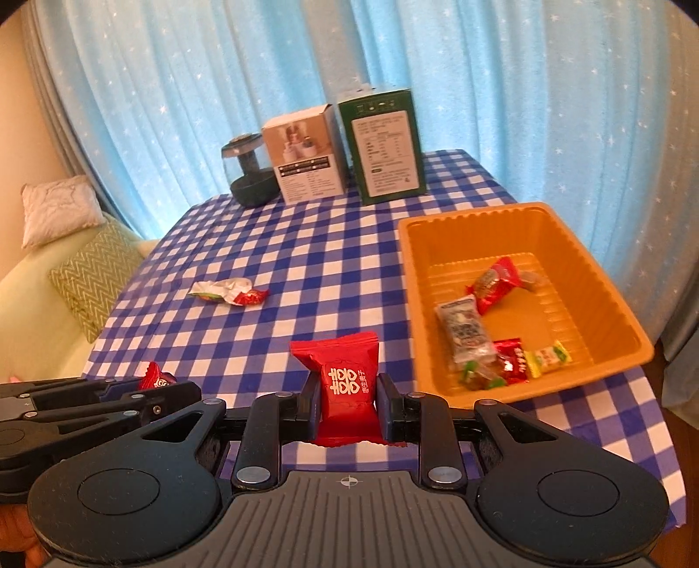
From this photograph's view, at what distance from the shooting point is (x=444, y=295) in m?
0.387

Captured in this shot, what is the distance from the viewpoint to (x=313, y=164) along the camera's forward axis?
2.045 ft

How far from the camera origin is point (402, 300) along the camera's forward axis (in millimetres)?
399

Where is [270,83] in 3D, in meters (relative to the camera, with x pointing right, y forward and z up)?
(-0.224, 0.768, 0.628)

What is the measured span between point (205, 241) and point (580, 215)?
991 mm

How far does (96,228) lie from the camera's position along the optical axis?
1.124 m

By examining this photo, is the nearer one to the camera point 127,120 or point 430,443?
point 430,443

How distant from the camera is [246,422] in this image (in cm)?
8.4

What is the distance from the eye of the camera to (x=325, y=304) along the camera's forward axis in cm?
42.5

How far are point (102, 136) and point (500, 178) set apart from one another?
5.241ft

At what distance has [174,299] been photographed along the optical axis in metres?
0.521

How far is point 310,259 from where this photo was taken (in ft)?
1.658

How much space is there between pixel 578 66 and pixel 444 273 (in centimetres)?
68.9

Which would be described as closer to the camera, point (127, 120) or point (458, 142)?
point (458, 142)

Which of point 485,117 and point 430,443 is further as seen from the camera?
point 485,117

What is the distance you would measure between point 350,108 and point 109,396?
516 mm

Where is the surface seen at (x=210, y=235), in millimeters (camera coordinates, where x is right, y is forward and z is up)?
(-304, 670, 148)

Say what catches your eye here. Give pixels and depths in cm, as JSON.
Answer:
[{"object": "tray", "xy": [581, 280], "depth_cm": 29.1}, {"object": "red packet", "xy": [345, 385], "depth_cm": 13.3}]
